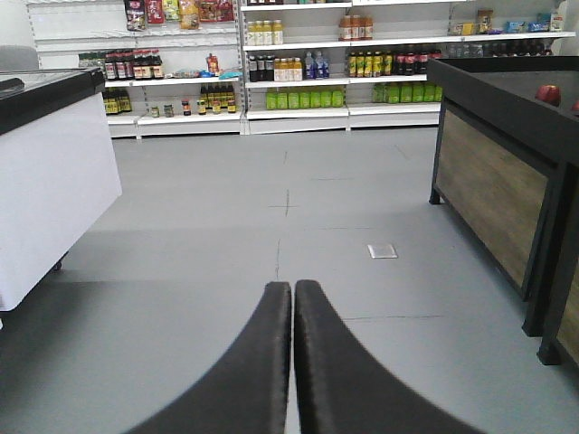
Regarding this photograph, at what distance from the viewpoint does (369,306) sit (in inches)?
65.98

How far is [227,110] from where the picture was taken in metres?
4.075

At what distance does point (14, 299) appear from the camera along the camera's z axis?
3.953 ft

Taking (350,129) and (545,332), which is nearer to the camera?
(545,332)

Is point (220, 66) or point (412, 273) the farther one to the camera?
point (220, 66)

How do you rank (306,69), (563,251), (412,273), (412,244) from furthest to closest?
1. (306,69)
2. (412,244)
3. (412,273)
4. (563,251)

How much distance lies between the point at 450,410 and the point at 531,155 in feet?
2.664

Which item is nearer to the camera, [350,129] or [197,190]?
[197,190]

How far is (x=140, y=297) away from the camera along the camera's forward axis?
70.46 inches

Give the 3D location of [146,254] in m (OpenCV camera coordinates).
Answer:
(-0.661, 0.242, 2.106)

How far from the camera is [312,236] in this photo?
7.234 feet

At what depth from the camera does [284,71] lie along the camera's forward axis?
152.47 inches

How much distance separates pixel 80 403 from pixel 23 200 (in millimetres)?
611

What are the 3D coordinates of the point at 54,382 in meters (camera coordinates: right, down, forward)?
(-0.718, 0.557, 1.397)

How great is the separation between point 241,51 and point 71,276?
276.7 cm

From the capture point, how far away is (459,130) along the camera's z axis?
2042 millimetres

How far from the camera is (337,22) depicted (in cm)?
399.4

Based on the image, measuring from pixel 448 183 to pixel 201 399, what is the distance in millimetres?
2298

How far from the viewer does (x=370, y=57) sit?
385.8 centimetres

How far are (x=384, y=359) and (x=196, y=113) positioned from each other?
3229 millimetres

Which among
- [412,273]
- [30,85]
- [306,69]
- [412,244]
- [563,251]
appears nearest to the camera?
[563,251]

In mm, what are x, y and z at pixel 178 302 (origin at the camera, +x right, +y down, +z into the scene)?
(-423, 389, 1754)

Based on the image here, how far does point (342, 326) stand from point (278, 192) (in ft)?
8.718
